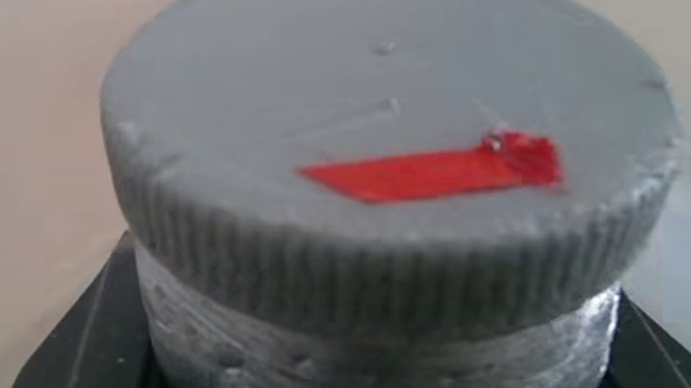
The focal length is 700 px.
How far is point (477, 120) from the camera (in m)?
0.057
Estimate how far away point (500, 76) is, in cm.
6.0
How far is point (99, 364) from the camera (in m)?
0.064
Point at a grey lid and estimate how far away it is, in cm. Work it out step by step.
Position in the image: (290, 67)
Opposite edges: (108, 147), (676, 147)
Apparent size = 676 - 108 = 568 px
True size ≈ 4.6 cm
Distance from the camera = focal length × true size / apparent size = 700 × 4.6 / 568 = 5.7 cm
